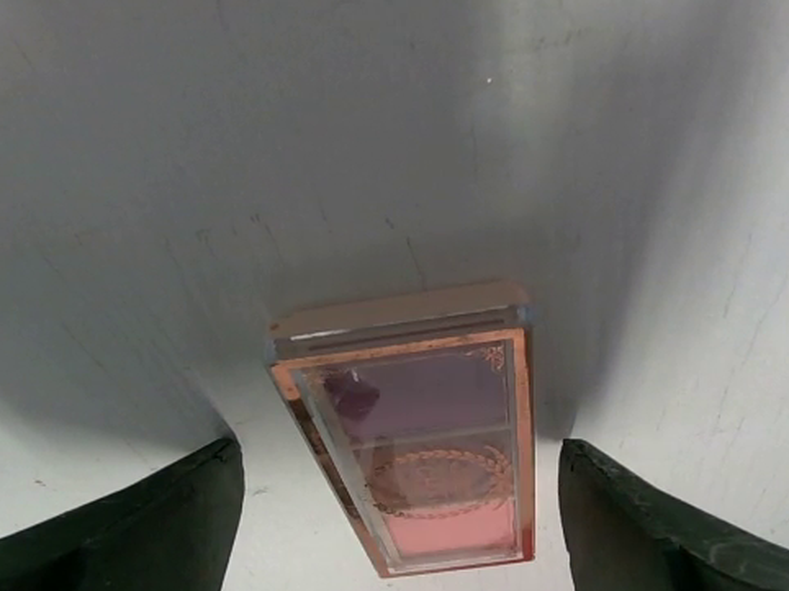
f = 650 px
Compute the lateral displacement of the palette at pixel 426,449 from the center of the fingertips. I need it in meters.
0.007 meters right
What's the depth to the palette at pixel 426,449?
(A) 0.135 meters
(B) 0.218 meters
A
